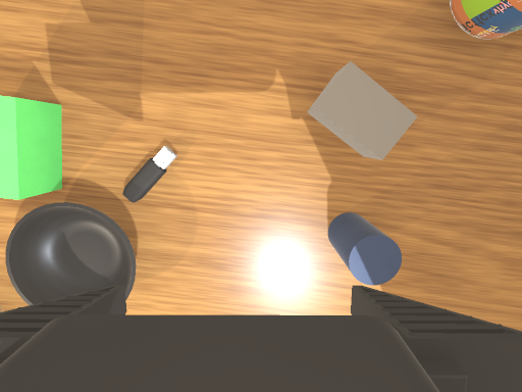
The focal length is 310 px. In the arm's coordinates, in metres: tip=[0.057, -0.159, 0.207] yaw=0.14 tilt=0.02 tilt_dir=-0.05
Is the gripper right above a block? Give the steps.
Block: pixel (362, 112)
Going straight down, the gripper lands at: (248, 216)
Gap right in the picture ≈ 0.079 m
Gap up in the picture ≈ 0.083 m
Picture right, in the arm's axes = (cos(yaw), sin(yaw)) = (cos(0.14), sin(0.14)) = (0.990, 0.140)
Picture up, in the arm's axes = (-sin(yaw), cos(yaw)) = (-0.140, 0.990)
Move = gap right × picture right + gap up × picture up = 0.079 × (0.990, 0.140) + 0.083 × (-0.140, 0.990) = (0.067, 0.093) m
New position = tip + move = (0.057, -0.159) + (0.067, 0.093) = (0.124, -0.066) m
Distance to move = √(0.067² + 0.093²) = 0.115 m
Lined up (within 0.02 m)? 0.115 ≥ 0.02, so no
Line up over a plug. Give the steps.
Plug: pixel (149, 175)
Going straight down, the gripper lands at: (248, 216)
Gap right in the picture ≈ -0.078 m
Gap up in the picture ≈ 0.037 m
Picture right, in the arm's axes = (cos(yaw), sin(yaw)) = (cos(0.14), sin(0.14)) = (0.990, 0.140)
Picture up, in the arm's axes = (-sin(yaw), cos(yaw)) = (-0.140, 0.990)
Move = gap right × picture right + gap up × picture up = -0.078 × (0.990, 0.140) + 0.037 × (-0.140, 0.990) = (-0.082, 0.026) m
New position = tip + move = (0.057, -0.159) + (-0.082, 0.026) = (-0.025, -0.133) m
Distance to move = √((-0.082)² + 0.026²) = 0.086 m
Lined up to begin with (within 0.02 m)? 0.086 ≥ 0.02, so no
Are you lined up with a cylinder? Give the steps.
Cylinder: pixel (364, 249)
Going straight down, the gripper lands at: (248, 216)
Gap right in the picture ≈ 0.079 m
Gap up in the picture ≈ -0.007 m
Picture right, in the arm's axes = (cos(yaw), sin(yaw)) = (cos(0.14), sin(0.14)) = (0.990, 0.140)
Picture up, in the arm's axes = (-sin(yaw), cos(yaw)) = (-0.140, 0.990)
Move = gap right × picture right + gap up × picture up = 0.079 × (0.990, 0.140) + (-0.007) × (-0.140, 0.990) = (0.079, 0.004) m
New position = tip + move = (0.057, -0.159) + (0.079, 0.004) = (0.136, -0.155) m
Distance to move = √(0.079² + 0.004²) = 0.079 m
Lined up (within 0.02 m)? 0.079 ≥ 0.02, so no
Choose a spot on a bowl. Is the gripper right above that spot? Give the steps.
Bowl: pixel (67, 253)
Going straight down, the gripper lands at: (248, 216)
Gap right in the picture ≈ -0.155 m
Gap up in the picture ≈ -0.031 m
Picture right, in the arm's axes = (cos(yaw), sin(yaw)) = (cos(0.14), sin(0.14)) = (0.990, 0.140)
Picture up, in the arm's axes = (-sin(yaw), cos(yaw)) = (-0.140, 0.990)
Move = gap right × picture right + gap up × picture up = -0.155 × (0.990, 0.140) + (-0.031) × (-0.140, 0.990) = (-0.149, -0.052) m
New position = tip + move = (0.057, -0.159) + (-0.149, -0.052) = (-0.092, -0.211) m
Distance to move = √((-0.149)² + (-0.052)²) = 0.158 m
Lined up (within 0.02 m)? 0.158 ≥ 0.02, so no
